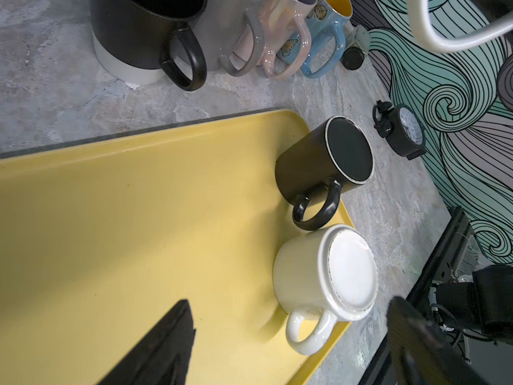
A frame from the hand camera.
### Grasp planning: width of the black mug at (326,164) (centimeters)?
roughly 7.6 cm

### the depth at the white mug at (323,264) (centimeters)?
I'd estimate 23.5 cm.

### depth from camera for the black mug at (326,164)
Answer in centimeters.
Close to 27.2 cm.

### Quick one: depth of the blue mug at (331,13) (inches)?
Estimated at 14.0 in.

